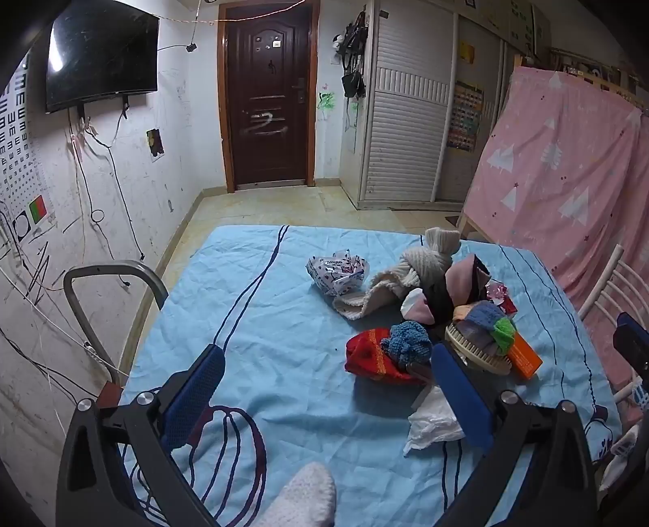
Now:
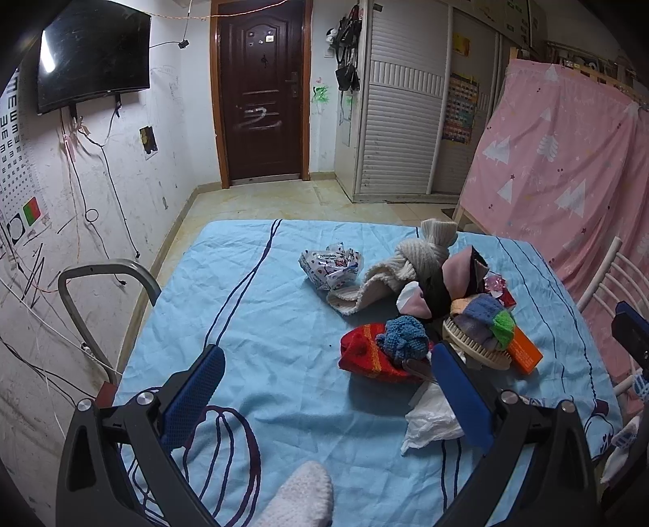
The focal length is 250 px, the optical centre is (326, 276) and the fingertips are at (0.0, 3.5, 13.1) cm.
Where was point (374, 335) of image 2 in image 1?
[379, 339]
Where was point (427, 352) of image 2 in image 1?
[430, 356]
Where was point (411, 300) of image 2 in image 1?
[415, 306]
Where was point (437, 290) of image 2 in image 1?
[440, 296]
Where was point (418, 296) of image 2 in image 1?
[422, 303]
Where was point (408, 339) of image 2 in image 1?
[412, 343]
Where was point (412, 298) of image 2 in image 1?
[416, 304]
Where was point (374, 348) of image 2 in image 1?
[379, 352]
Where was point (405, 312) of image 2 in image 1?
[409, 317]
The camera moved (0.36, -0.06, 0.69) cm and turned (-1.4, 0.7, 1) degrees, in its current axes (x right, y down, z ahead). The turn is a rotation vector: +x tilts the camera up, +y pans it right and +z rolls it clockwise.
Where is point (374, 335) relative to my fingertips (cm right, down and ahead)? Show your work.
Match in image 1: (379, 339)
Lens distortion: small
Corrected for the turn = (379, 339) rotated by (1.4, -0.7, -1) degrees = (377, 331)
Parallax in y = 331 - 335 = -4 px, too small to triangulate
Depth by eye: about 19.7 cm
Right of the camera: about 4.0 cm
Down from the camera: about 4.8 cm
Offset = (right, down, depth) - fingertips = (4.0, 4.8, 19.7) - (0.0, 3.5, 13.1) = (4.0, 1.3, 6.6) cm
Between the fingers? no
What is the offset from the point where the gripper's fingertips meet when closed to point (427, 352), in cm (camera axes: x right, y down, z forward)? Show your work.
Match in image 1: (430, 356)
Lens distortion: too large to triangulate
Depth by eye: about 15.6 cm
Right of the camera: about 7.0 cm
Down from the camera: about 5.2 cm
Offset = (right, down, depth) - fingertips = (7.0, 5.2, 15.6) - (0.0, 3.5, 13.1) = (7.0, 1.7, 2.5) cm
Between the fingers? no
